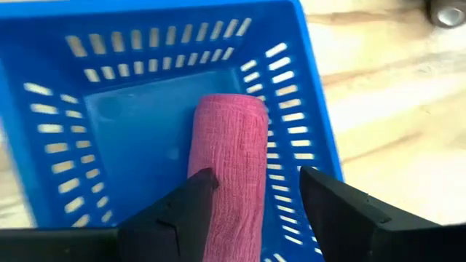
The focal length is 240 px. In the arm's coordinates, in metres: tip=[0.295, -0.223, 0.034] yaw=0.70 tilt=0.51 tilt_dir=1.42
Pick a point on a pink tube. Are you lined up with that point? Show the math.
Pink tube: at (229, 167)
Spot straight below the gripper: (250, 172)
Offset right in the picture ≈ -0.011 m
Offset up in the picture ≈ 0.003 m
Picture right, in the arm's axes = (cos(yaw), sin(yaw)) = (cos(0.70), sin(0.70)) = (0.765, 0.644)
Picture up, in the arm's axes = (-sin(yaw), cos(yaw)) = (-0.644, 0.765)
Move = offset right × picture right + offset up × picture up = -0.011 × (0.765, 0.644) + 0.003 × (-0.644, 0.765) = (-0.010, -0.005) m
Target = tip + move = (0.295, -0.223) + (-0.010, -0.005) = (0.285, -0.228) m
Distance to move = √((-0.010)² + (-0.005)²) = 0.011 m
Lined up (within 0.02 m)? 0.011 < 0.02, so yes
